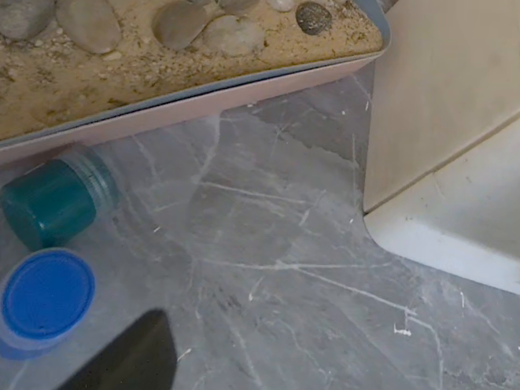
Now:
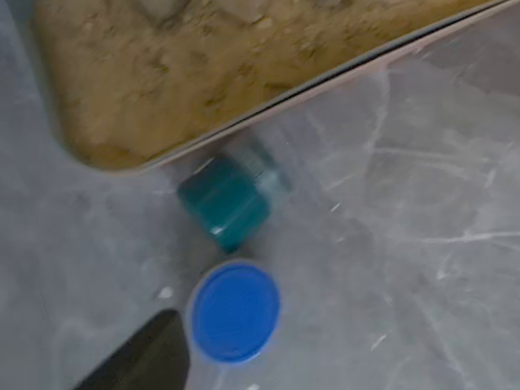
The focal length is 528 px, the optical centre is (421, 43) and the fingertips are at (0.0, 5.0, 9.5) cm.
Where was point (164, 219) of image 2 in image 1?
out of view
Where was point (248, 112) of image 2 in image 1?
[89, 118]
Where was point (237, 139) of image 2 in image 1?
[72, 149]
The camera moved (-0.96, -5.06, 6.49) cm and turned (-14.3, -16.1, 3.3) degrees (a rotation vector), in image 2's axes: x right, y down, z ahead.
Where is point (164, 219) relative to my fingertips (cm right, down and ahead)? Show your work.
Match in image 1: out of view, so can't triangulate
Depth by eye ~ 22.0 cm
Right of the camera ~ -10.7 cm
Down from the camera ~ 6.9 cm
From the fingertips = (right, down, depth) - fingertips = (-10.7, 6.9, 22.0) - (0.0, 5.0, 9.5) = (-10.7, 1.9, 12.5) cm
Between the fingers? no
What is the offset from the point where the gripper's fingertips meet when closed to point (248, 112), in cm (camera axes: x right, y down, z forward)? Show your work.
Match in image 1: (89, 118)
Lens distortion: small
With the camera's turn undone = (89, 118) rotated by (14.3, 16.1, -3.3) degrees = (271, -4)
Disparity in y = -4 - 112 = -116 px
Pixels from centre = -4 - 43 = -47 px
Depth = (focal length * move down - pixels from centre * move ahead) / disparity = (528 * (-5.06) - (-47) * 6.49) / (-116) = (-2671.68 - (-305.03)) / (-116) = -2366.65 / (-116) = 20.4 cm
Right of the camera ~ -6.6 cm
Down from the camera ~ 2.5 cm
From the fingertips = (right, down, depth) - fingertips = (-6.6, 2.5, 20.4) - (0.0, 5.0, 9.5) = (-6.6, -2.5, 10.9) cm
Between the fingers? no
